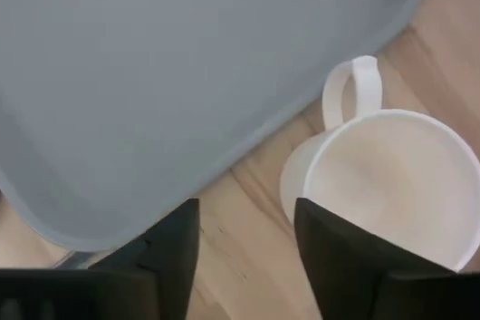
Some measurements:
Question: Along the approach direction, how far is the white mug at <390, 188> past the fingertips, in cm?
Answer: 10.9 cm

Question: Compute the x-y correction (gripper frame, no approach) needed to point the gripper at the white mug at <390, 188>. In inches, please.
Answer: right 4.8 in / down 1.8 in

